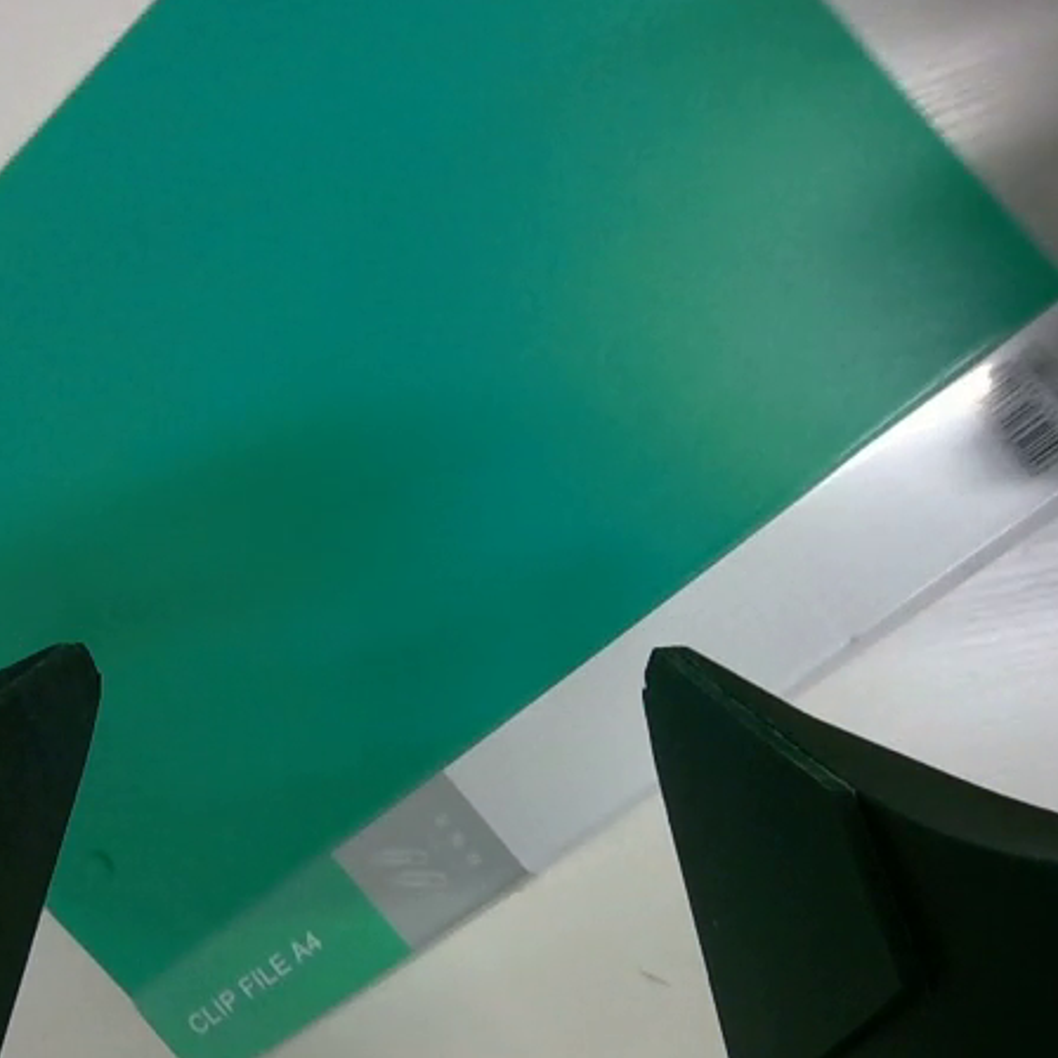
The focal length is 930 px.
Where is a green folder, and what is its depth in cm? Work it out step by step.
Pixel: (388, 329)
Endpoints: (71, 99), (611, 638)
Size in the image = √((611 − 71)² + (638 − 99)²) = 763 px
Actual size ≈ 20.1 cm
Distance = focal length × actual size / size in the image = 930 × 20.1 / 763 = 24.5 cm
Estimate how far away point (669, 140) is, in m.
0.218
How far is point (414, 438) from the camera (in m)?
0.240
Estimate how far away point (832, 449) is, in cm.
22.5
